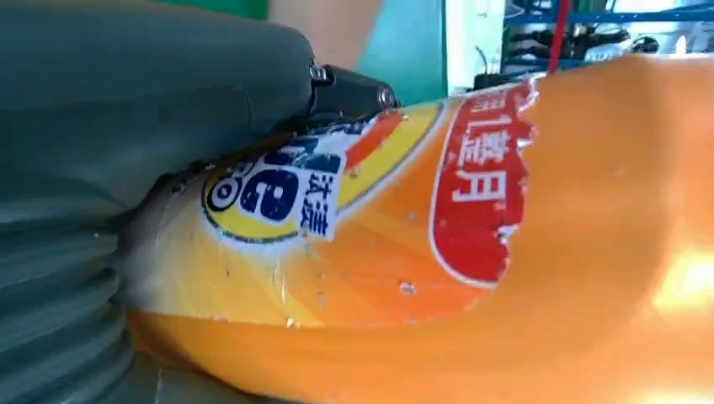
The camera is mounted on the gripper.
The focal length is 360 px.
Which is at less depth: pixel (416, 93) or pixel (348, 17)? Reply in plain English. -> Of pixel (416, 93) and pixel (348, 17), the one in front from the camera's view is pixel (348, 17).
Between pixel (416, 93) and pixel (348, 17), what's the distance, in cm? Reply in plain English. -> Taking depth into account, pixel (416, 93) and pixel (348, 17) are 33.2 cm apart.
